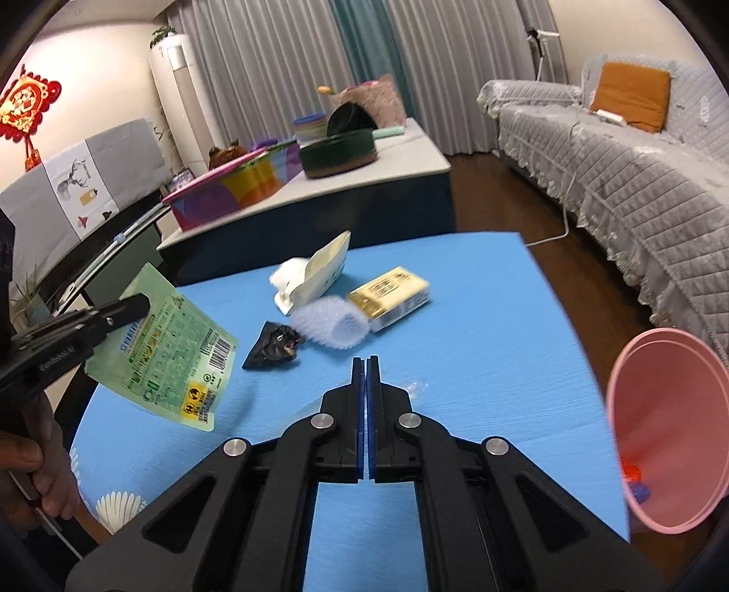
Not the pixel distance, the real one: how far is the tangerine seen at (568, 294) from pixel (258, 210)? not in this picture
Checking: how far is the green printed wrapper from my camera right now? 0.180m
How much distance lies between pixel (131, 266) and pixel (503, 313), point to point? 1.563m
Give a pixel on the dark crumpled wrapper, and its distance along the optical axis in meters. (274, 349), 0.273m
